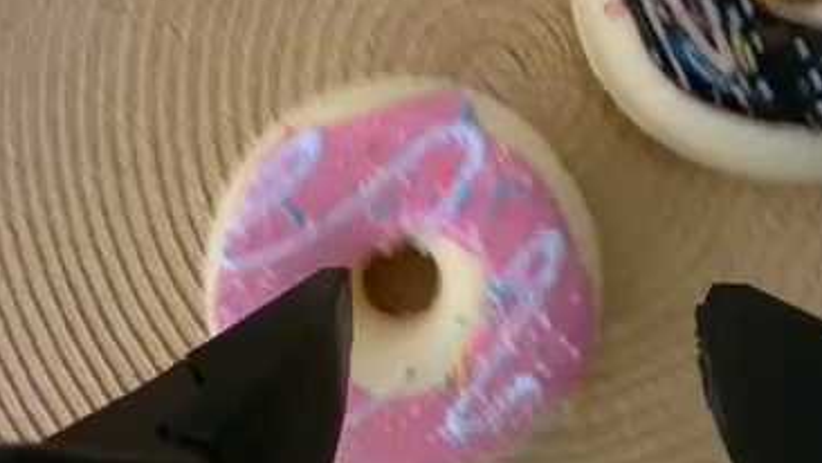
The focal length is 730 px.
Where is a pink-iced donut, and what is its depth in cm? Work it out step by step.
Position in the image: (403, 162)
Endpoints: (283, 121), (533, 424)
Apparent size = √((533 − 283)² + (424 − 121)²) = 393 px
Real size ≈ 7.5 cm
Distance from the camera = focal length × real size / apparent size = 730 × 7.5 / 393 = 13.9 cm
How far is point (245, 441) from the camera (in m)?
0.07
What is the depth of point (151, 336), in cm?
17.5
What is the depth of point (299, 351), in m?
0.08
